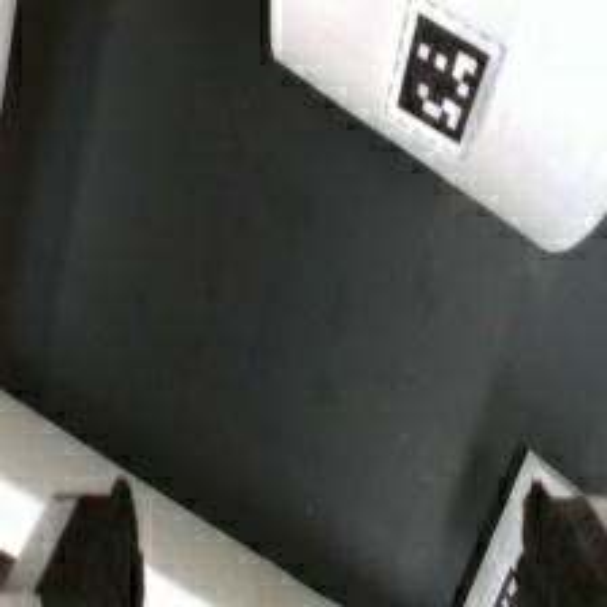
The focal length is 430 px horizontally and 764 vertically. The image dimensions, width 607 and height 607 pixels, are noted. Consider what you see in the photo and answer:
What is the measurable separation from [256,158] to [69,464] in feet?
0.38

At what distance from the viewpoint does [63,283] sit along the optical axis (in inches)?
7.63

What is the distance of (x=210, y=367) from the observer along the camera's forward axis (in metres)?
0.21

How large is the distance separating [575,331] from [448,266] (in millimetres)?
69

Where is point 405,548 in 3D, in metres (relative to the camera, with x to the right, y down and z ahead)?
(0.053, 0.076, 0.231)

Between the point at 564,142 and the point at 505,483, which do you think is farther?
the point at 505,483

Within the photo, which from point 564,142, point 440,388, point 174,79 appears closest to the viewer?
point 564,142

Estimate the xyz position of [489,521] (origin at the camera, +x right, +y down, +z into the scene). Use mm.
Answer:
(97, 67, 231)

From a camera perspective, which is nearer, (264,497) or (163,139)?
(163,139)

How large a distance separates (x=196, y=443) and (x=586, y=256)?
196mm

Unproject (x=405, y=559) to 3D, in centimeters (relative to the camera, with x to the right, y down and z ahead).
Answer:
(5.3, 8.0, 23.3)

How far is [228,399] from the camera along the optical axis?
20.9cm

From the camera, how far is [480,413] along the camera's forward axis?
21.8 cm

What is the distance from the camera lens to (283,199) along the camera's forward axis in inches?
7.56

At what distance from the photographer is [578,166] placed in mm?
123

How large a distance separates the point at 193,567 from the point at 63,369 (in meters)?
0.08

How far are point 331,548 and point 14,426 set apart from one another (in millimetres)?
155

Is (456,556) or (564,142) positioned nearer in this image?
(564,142)

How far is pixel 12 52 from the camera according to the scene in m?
0.17

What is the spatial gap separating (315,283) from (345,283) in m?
0.01

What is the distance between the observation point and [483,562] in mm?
235

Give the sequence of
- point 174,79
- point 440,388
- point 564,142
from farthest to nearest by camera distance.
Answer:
point 440,388 > point 174,79 > point 564,142

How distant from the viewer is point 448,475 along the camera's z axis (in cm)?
22.4
